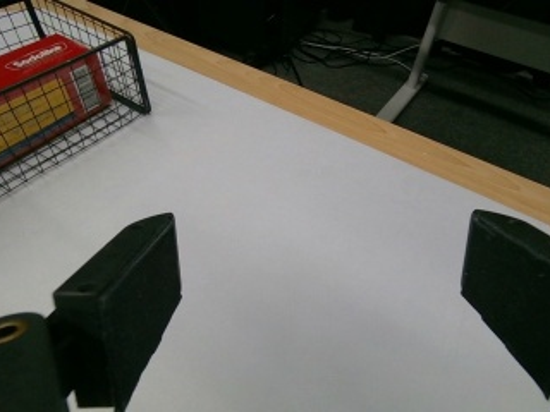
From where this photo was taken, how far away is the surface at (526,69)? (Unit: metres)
I'd estimate 1.701 m.
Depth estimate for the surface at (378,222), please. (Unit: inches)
The depth is 11.5 in.
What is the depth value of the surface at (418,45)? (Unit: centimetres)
Close to 178.4 cm.
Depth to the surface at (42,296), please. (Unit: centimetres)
Estimated at 24.1 cm.
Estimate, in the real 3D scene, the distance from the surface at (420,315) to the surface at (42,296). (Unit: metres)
It's about 0.244 m.
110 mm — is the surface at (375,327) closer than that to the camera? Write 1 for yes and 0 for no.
0
